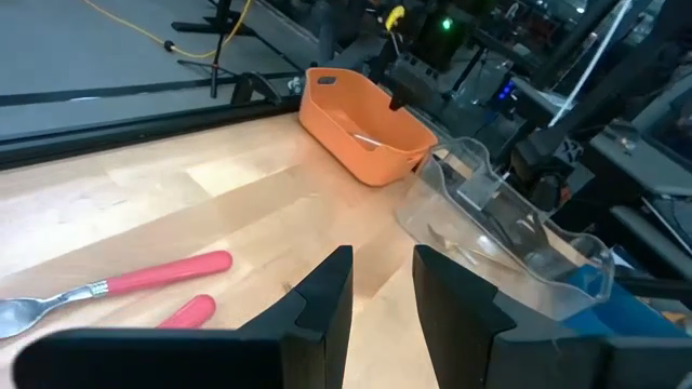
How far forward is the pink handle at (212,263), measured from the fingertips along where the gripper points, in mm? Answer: 169 millimetres
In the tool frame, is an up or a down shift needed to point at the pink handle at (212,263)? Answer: down
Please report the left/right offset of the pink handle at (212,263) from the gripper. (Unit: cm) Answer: 12.9 centimetres left
